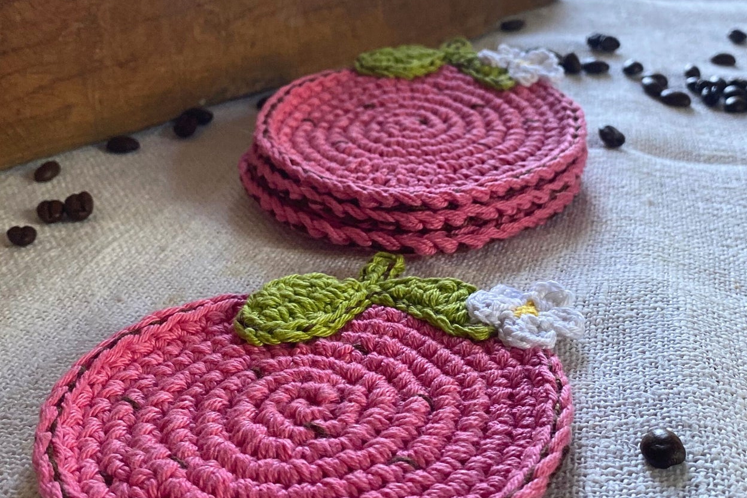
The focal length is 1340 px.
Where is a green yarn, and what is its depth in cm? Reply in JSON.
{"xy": [349, 301], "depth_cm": 36.3}
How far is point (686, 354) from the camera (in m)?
0.358
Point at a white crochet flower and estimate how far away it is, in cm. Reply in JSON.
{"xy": [528, 314], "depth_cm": 35.7}
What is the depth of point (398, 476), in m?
0.315
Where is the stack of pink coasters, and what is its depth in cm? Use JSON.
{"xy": [414, 158], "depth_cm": 42.5}
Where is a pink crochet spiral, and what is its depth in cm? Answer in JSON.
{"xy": [293, 464], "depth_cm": 31.7}
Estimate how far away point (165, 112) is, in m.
0.483
